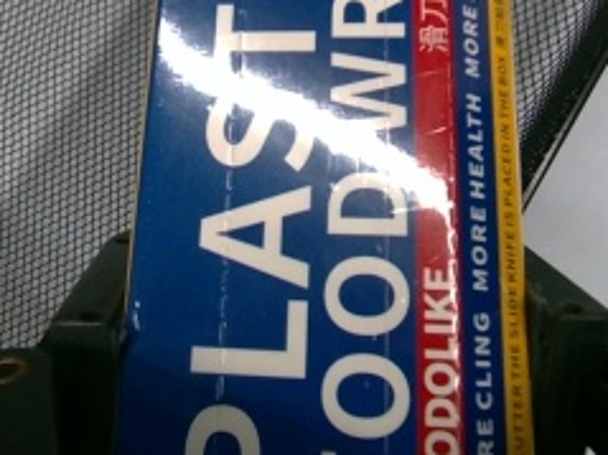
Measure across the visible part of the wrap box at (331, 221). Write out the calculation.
Real size ~ 4.9 cm
Endpoints: (136, 221), (517, 221)
Size in pixels = 517 - 136 = 381 px
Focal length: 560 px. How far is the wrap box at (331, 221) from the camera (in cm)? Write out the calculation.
Distance = focal length * real size / size in pixels = 560 * 4.9 / 381 = 7.2 cm
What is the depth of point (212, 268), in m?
0.071
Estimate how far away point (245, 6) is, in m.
0.080
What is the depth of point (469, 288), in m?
0.066
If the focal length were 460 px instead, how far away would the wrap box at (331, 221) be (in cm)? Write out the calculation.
Distance = focal length * real size / size in pixels = 460 * 4.9 / 381 = 5.9 cm
